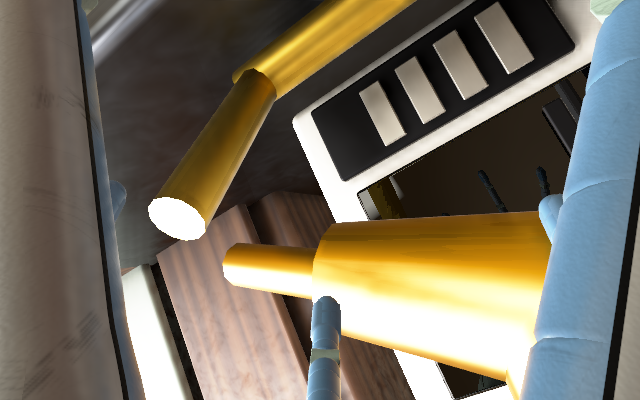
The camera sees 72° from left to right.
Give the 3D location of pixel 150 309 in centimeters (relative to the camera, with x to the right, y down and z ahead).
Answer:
(-41.4, 26.8, 106.9)

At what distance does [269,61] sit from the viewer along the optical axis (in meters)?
0.45

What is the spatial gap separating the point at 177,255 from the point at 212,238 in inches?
4.45

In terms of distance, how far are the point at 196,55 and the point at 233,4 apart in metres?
0.07

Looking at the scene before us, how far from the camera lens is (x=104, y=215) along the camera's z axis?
0.05 meters

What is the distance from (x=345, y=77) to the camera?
0.63 m

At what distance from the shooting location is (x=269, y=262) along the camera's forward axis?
310 mm

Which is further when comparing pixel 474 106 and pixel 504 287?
pixel 474 106

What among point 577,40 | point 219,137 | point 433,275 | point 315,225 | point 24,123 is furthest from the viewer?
point 315,225

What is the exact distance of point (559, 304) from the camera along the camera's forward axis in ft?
0.14

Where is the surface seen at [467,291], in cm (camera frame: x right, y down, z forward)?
(6.9, 4.3, 20.4)

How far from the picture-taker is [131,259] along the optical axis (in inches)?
40.15

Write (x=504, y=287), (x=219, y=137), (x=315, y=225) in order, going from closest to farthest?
1. (x=504, y=287)
2. (x=219, y=137)
3. (x=315, y=225)

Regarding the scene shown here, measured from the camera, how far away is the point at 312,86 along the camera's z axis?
2.030 ft

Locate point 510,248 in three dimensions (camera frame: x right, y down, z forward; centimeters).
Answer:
(8.7, 2.2, 20.0)

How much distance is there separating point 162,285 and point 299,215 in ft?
1.35

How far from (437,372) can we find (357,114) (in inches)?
12.99

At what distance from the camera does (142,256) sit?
3.391 feet

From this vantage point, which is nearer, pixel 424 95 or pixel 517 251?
pixel 517 251

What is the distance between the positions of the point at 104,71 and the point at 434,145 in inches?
14.53

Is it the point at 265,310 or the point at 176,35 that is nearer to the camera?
the point at 176,35

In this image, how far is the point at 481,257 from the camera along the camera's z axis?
20.5cm

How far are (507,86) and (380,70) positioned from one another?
15.2 centimetres
